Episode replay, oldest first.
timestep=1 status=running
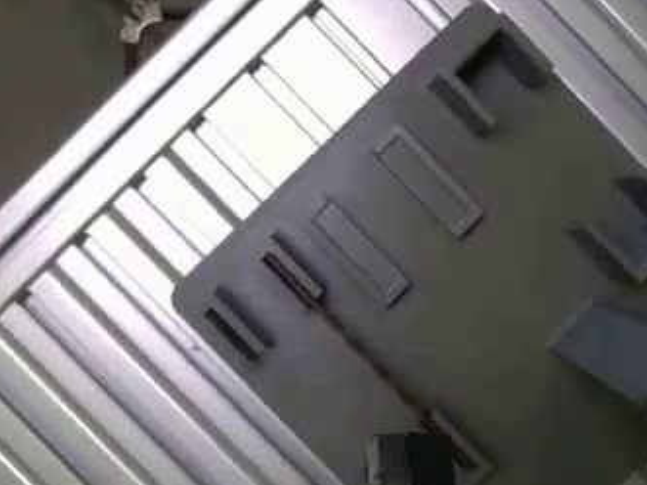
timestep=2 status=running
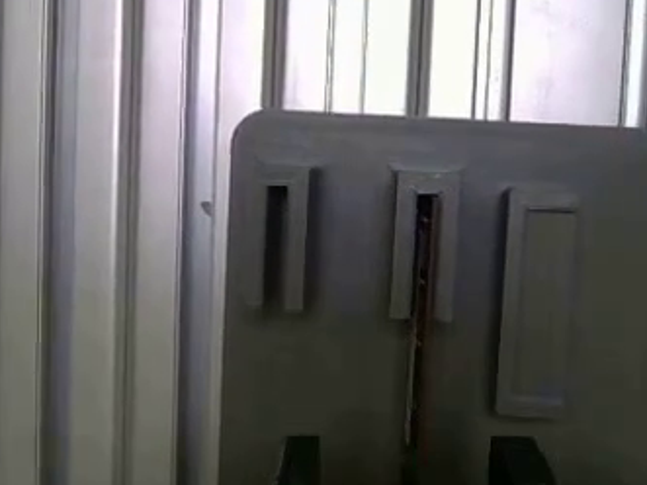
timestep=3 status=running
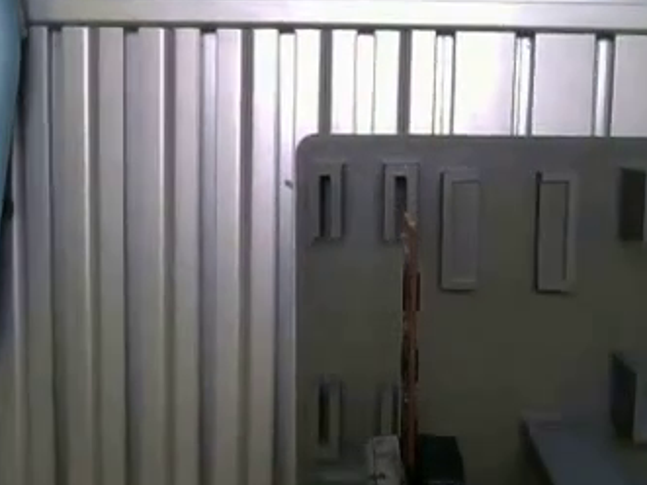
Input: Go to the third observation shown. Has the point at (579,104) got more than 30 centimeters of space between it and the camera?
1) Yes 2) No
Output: 1
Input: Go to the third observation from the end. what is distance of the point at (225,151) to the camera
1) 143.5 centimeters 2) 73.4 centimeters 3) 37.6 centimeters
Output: 3
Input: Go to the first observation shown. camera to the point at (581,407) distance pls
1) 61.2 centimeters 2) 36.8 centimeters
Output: 2
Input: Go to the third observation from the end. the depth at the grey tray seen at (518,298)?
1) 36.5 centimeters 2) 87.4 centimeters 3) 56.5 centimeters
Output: 1
